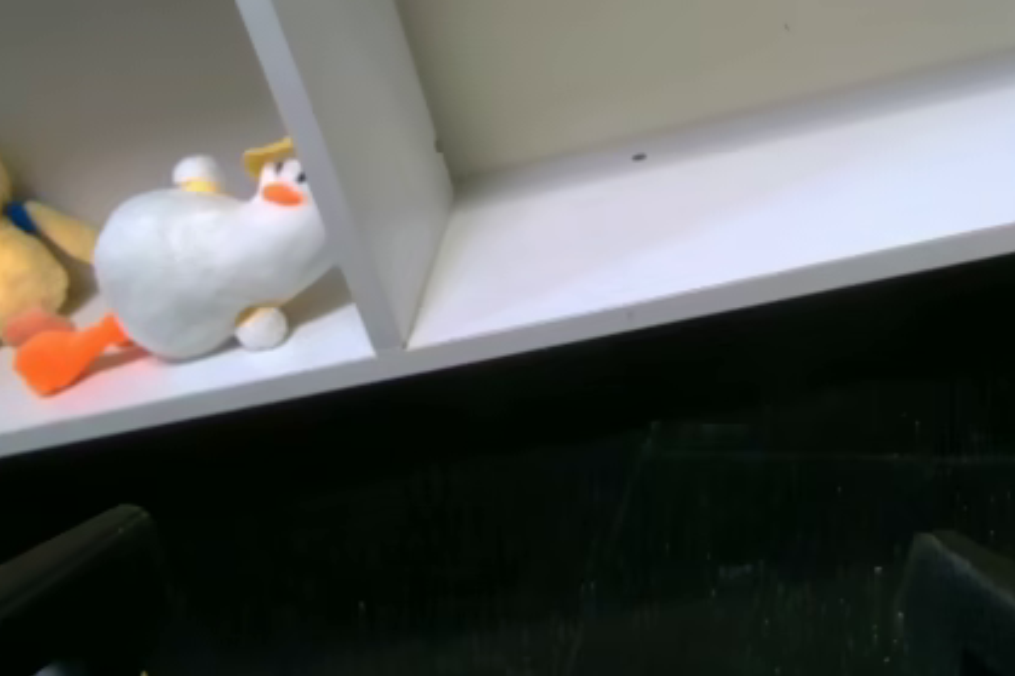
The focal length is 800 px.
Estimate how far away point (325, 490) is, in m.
0.399
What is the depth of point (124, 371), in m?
0.363
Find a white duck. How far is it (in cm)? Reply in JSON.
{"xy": [209, 255], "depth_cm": 33.5}
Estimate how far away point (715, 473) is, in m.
0.341
